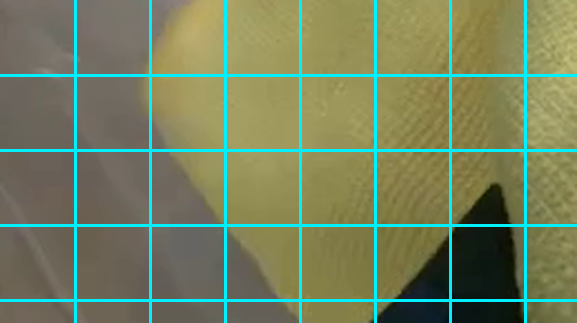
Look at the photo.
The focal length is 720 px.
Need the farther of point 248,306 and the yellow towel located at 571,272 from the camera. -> point 248,306
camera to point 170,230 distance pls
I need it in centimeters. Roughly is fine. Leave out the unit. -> 24
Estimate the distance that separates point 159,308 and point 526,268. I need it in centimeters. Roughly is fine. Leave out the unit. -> 17
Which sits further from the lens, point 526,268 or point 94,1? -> point 94,1
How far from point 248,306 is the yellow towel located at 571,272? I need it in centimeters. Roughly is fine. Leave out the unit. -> 16
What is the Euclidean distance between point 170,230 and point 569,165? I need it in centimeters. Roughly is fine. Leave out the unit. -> 18
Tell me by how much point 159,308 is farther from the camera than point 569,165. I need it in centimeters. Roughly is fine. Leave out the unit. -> 16
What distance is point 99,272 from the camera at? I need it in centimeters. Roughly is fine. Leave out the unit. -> 25
